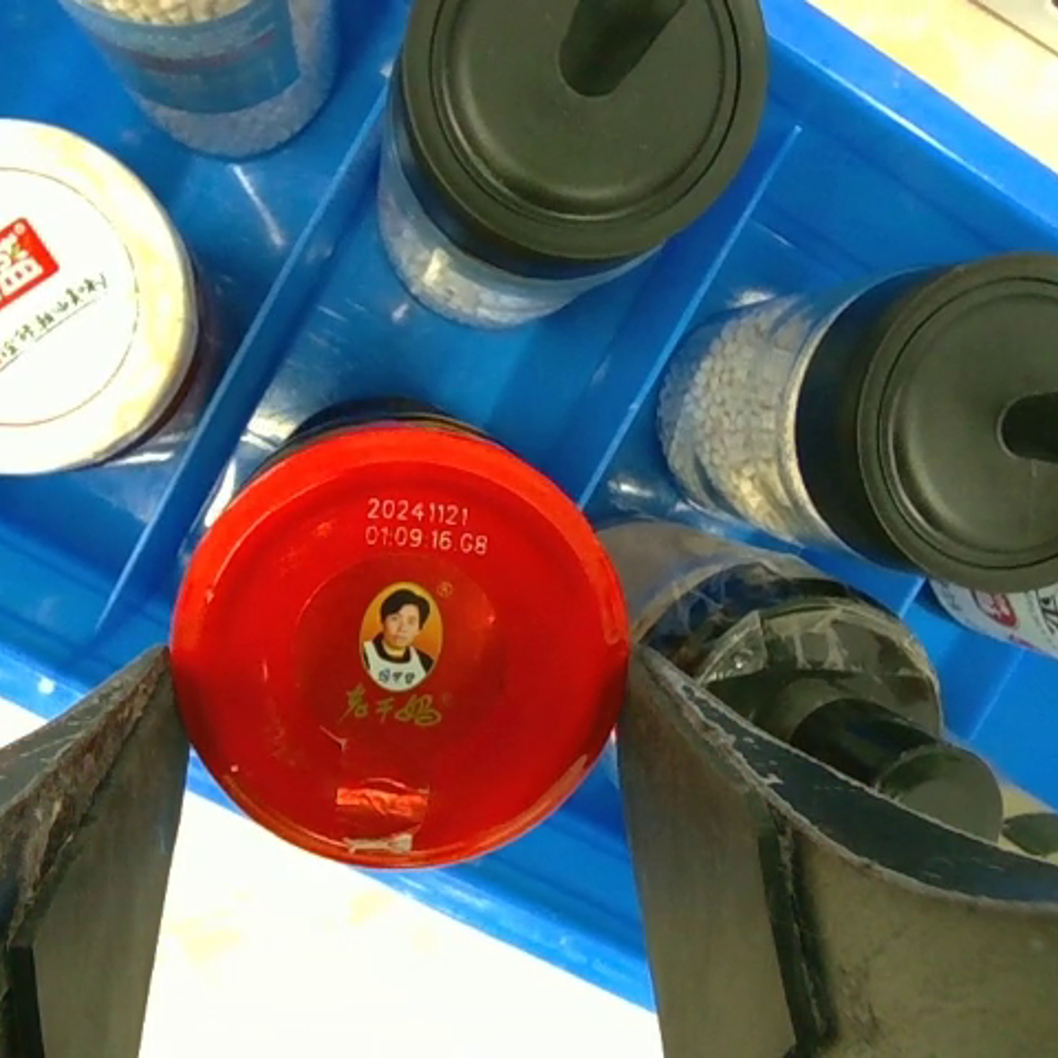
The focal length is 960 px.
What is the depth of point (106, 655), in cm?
20.9
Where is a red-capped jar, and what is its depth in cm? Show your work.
Position in the image: (397, 638)
Edge pixels: (250, 817), (549, 480)
Apparent span = √((549 − 250)² + (817 − 480)²) = 451 px
Actual span ≈ 6.3 cm
Distance = focal length × actual span ÷ apparent span = 960 × 6.3 ÷ 451 = 13.4 cm
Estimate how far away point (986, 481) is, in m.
0.17
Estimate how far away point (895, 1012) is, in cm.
6.1
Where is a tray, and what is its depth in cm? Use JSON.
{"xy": [9, 574], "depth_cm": 22.3}
